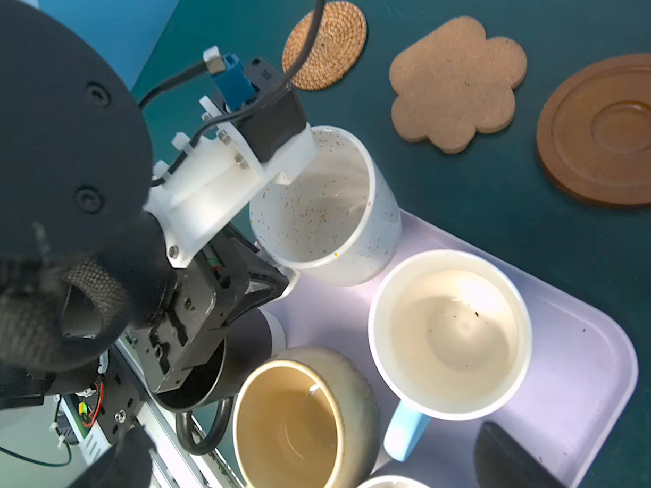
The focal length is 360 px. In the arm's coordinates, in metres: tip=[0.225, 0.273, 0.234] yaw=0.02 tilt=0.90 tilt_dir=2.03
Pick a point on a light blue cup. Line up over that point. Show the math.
Light blue cup: pixel (448, 312)
Where the gripper would land: (401, 404)
Error right in the picture: about 0.020 m
Error up in the picture: about 0.056 m
Picture right, in the arm's axes = (cos(yaw), sin(yaw)) = (cos(0.02), sin(0.02)) = (1.000, 0.020)
Picture up, in the arm's axes = (-sin(yaw), cos(yaw)) = (-0.020, 1.000)
Move = error right * picture right + error up * picture up = 0.020 * (1.000, 0.020) + 0.056 * (-0.020, 1.000) = (0.019, 0.056) m
Target = tip + move = (0.225, 0.273) + (0.019, 0.056) = (0.244, 0.329) m
Length of the move = sqrt(0.019^2 + 0.056^2) = 0.059 m
Lined up to begin with (within 0.02 m)? 0.059 >= 0.02, so no
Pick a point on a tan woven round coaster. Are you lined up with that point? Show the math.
Tan woven round coaster: pixel (339, 47)
Where the gripper would land: (401, 404)
Error right in the picture: about -0.062 m
Error up in the picture: about 0.338 m
Picture right, in the arm's axes = (cos(yaw), sin(yaw)) = (cos(0.02), sin(0.02)) = (1.000, 0.020)
Picture up, in the arm's axes = (-sin(yaw), cos(yaw)) = (-0.020, 1.000)
Move = error right * picture right + error up * picture up = -0.062 * (1.000, 0.020) + 0.338 * (-0.020, 1.000) = (-0.069, 0.337) m
Target = tip + move = (0.225, 0.273) + (-0.069, 0.337) = (0.156, 0.610) m
Length of the move = sqrt((-0.069)^2 + 0.337^2) = 0.344 m
Lined up (within 0.02 m)? 0.344 >= 0.02, so no
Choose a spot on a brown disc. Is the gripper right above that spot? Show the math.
Brown disc: pixel (636, 133)
Where the gripper would land: (401, 404)
Error right in the picture: about 0.159 m
Error up in the picture: about 0.166 m
Picture right, in the arm's axes = (cos(yaw), sin(yaw)) = (cos(0.02), sin(0.02)) = (1.000, 0.020)
Picture up, in the arm's axes = (-sin(yaw), cos(yaw)) = (-0.020, 1.000)
Move = error right * picture right + error up * picture up = 0.159 * (1.000, 0.020) + 0.166 * (-0.020, 1.000) = (0.156, 0.169) m
Target = tip + move = (0.225, 0.273) + (0.156, 0.169) = (0.381, 0.442) m
Length of the move = sqrt(0.156^2 + 0.169^2) = 0.230 m
Lined up (within 0.02 m)? 0.230 >= 0.02, so no
